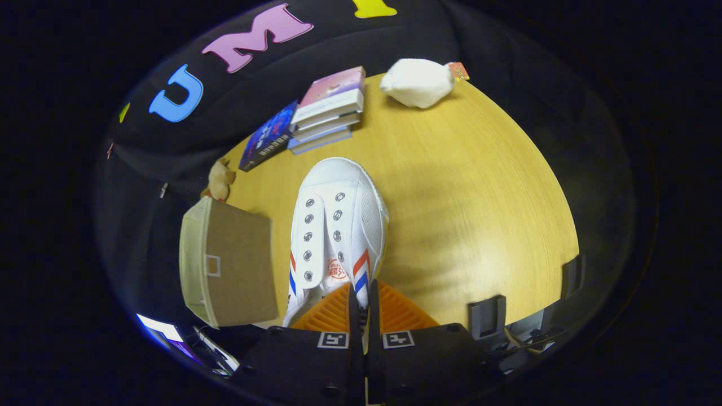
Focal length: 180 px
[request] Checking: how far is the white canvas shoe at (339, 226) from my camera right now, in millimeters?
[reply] 144 mm.
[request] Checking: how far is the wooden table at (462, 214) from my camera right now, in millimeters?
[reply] 246 mm.
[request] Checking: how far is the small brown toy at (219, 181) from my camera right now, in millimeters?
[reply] 539 mm.
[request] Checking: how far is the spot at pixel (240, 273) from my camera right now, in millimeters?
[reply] 261 mm.
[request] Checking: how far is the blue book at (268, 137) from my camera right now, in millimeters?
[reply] 434 mm.
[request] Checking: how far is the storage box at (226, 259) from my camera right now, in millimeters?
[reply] 243 mm.
